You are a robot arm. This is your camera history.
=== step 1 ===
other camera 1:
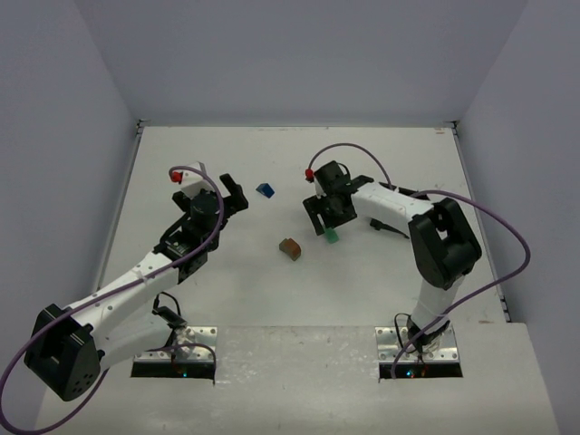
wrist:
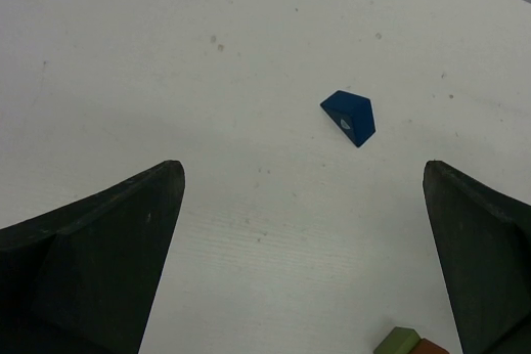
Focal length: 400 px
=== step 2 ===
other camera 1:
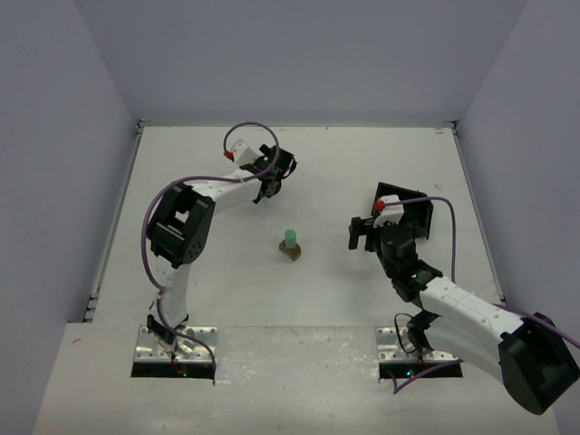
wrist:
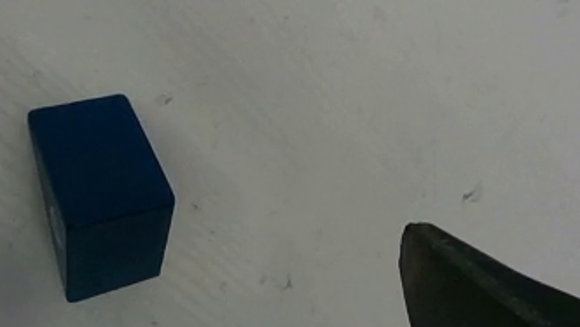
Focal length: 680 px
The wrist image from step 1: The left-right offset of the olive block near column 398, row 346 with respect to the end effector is 6.8cm to the right.
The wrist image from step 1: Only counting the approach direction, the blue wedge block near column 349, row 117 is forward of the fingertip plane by 17.1cm.
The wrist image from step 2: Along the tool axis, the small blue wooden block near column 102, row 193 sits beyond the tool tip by 3.2cm.
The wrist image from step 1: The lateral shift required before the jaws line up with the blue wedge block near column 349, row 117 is 3.5cm to the right.
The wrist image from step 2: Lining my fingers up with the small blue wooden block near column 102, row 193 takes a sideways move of 2.4cm to the left.
